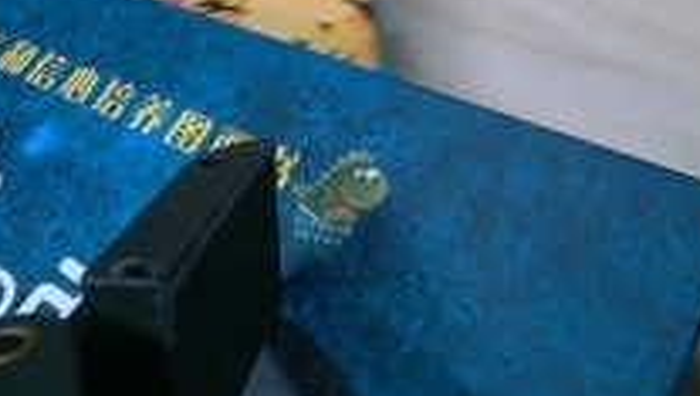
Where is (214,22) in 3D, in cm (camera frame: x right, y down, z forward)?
(-2.0, -2.7, 11.1)

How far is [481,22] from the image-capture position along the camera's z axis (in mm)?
159

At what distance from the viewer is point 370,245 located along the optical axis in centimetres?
9.0

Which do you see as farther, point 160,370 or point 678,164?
point 678,164

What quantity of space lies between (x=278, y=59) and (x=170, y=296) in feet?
0.154

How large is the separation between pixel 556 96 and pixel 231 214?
0.294 feet

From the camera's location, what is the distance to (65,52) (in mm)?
120

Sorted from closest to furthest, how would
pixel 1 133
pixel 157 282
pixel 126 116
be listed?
1. pixel 157 282
2. pixel 126 116
3. pixel 1 133

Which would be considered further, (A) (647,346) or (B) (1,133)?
(B) (1,133)

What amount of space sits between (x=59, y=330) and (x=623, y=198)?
6.1 cm

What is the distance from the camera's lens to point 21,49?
5.33 inches

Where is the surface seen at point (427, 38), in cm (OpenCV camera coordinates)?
(1.8, -3.6, 16.2)

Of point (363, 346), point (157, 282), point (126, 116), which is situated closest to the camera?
point (157, 282)

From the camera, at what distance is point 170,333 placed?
67mm

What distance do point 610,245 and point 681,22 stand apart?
82 millimetres

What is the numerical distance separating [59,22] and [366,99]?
6.5 centimetres

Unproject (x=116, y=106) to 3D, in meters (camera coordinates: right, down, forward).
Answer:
(-0.033, -0.013, 0.109)

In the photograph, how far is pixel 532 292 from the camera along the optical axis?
3.26 inches

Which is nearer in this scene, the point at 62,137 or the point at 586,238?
the point at 586,238

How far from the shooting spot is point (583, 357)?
7.9 cm

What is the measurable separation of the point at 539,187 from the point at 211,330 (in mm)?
41

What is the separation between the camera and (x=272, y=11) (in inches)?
5.55

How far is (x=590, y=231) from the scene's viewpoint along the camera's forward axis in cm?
8.4
